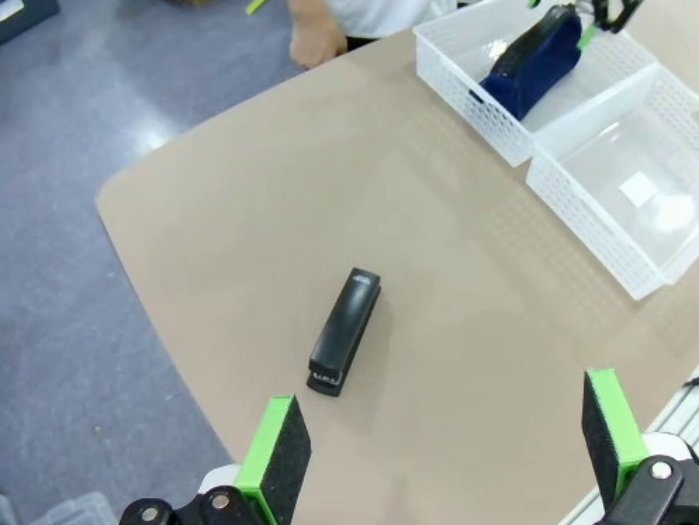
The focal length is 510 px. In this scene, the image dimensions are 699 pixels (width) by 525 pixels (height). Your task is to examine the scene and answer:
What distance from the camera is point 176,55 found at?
6.539ft

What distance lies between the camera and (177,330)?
0.50 metres

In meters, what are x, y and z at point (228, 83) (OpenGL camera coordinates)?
(-0.487, 0.700, -1.900)

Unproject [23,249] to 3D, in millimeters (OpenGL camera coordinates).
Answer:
(-1170, 40, -1570)

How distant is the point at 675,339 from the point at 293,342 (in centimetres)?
42.0

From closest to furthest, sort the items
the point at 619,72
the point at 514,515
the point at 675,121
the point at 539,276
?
the point at 514,515
the point at 539,276
the point at 675,121
the point at 619,72

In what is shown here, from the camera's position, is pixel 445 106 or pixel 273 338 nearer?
pixel 273 338

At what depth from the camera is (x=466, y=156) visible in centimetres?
59.2

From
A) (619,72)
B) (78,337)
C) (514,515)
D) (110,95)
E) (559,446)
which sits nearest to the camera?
(514,515)

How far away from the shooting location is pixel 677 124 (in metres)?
0.60

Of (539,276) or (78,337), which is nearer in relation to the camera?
(539,276)

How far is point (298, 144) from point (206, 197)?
0.13 m

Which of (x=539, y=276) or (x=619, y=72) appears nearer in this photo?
(x=539, y=276)

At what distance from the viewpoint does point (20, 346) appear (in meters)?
1.41

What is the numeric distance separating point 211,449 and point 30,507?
2.069ft

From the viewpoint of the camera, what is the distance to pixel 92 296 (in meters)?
1.50

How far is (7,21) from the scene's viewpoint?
80.70 inches

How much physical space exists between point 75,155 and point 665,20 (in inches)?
76.23

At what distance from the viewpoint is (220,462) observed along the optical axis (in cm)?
128.4

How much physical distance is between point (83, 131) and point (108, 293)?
0.75 metres

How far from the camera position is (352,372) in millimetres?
479

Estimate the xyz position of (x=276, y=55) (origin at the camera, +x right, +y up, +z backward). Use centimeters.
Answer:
(-31.1, 84.3, -196.6)

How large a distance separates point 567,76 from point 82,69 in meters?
2.11
